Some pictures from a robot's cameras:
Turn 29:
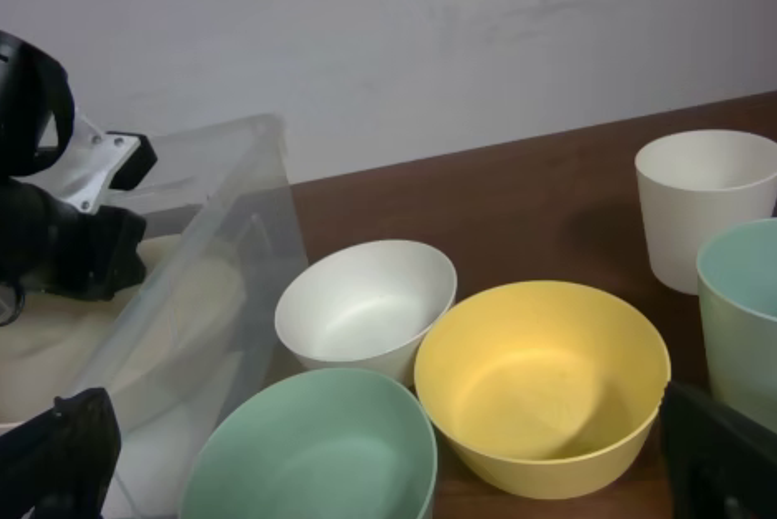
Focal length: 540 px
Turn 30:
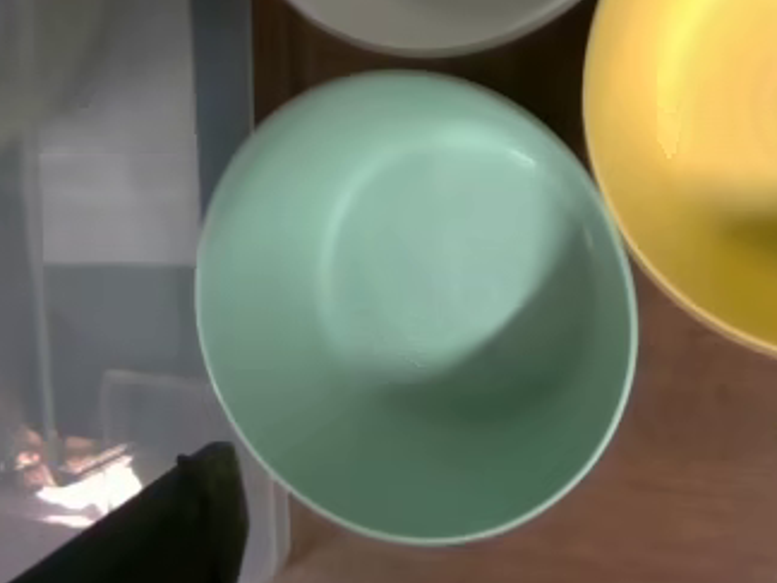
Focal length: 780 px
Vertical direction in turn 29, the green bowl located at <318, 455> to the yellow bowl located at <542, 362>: up.
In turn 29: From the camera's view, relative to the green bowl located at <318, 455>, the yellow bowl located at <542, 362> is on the right.
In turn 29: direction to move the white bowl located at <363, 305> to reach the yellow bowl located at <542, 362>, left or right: right
